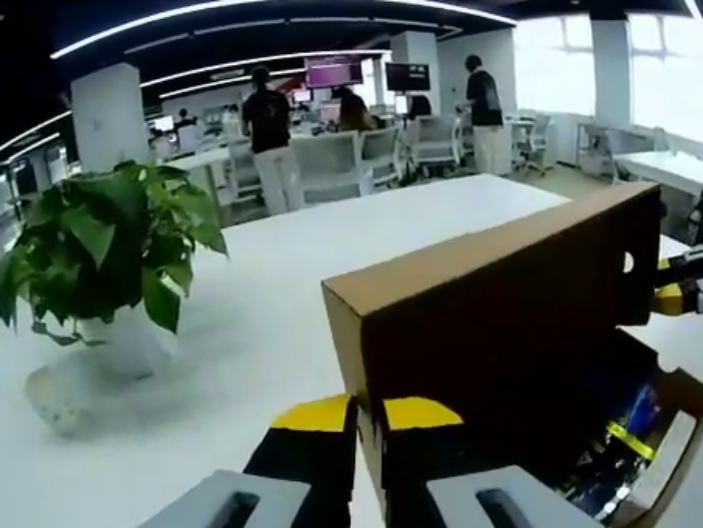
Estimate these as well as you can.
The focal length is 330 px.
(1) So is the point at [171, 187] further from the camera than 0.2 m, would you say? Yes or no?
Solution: yes
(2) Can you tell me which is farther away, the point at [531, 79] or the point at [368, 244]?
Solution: the point at [531, 79]
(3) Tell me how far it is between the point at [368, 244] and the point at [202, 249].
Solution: 0.44 m
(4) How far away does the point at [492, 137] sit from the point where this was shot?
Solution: 3.33 m
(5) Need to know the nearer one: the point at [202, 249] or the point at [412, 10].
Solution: the point at [202, 249]
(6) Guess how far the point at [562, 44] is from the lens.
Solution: 3.56 m
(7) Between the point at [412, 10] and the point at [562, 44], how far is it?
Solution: 2.63 m
